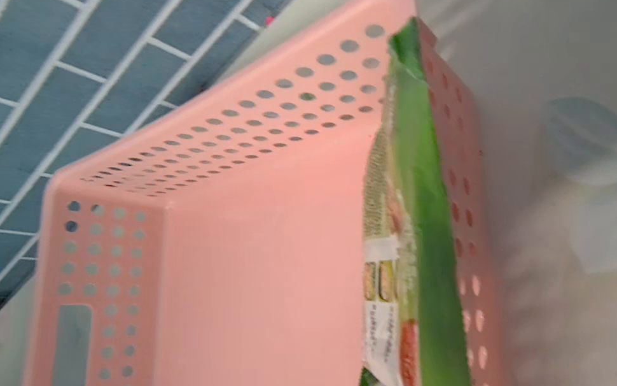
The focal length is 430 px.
(1) Pixel (22, 360) and pixel (161, 204): which of them is farther from the lens?
Solution: Pixel (22, 360)
(2) Is the camera closer to pixel (246, 300) than to pixel (172, 349)?
Solution: Yes
(3) Which is the more distant of pixel (297, 136) and pixel (25, 205)?
Solution: Pixel (25, 205)
(4) What is the depth value of pixel (610, 163)?
Solution: Roughly 0.171 metres
(5) How far does pixel (25, 205) sit from pixel (610, 163)?
Solution: Roughly 0.618 metres
(6) Distance from pixel (22, 360) to pixel (161, 204)?
Solution: Roughly 0.338 metres
(7) Can you estimate how far pixel (172, 349) is from pixel (297, 136)?
Solution: Roughly 0.215 metres
